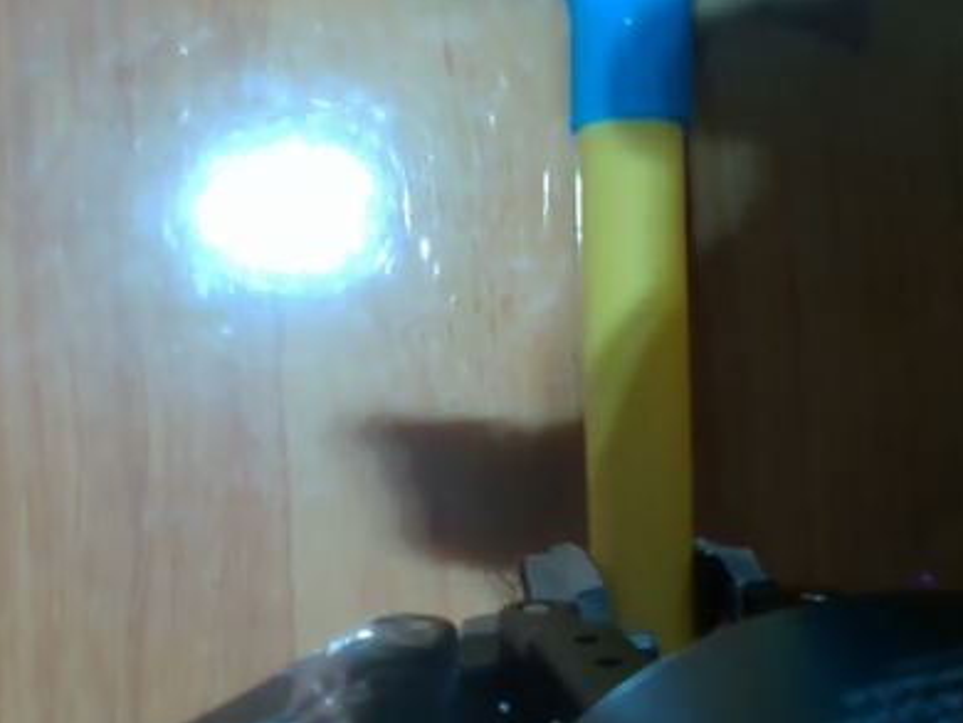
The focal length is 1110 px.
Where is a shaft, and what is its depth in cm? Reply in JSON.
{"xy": [635, 373], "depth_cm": 18.2}
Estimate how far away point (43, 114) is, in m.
0.24
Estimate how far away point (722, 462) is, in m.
0.25
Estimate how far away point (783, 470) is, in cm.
24.9
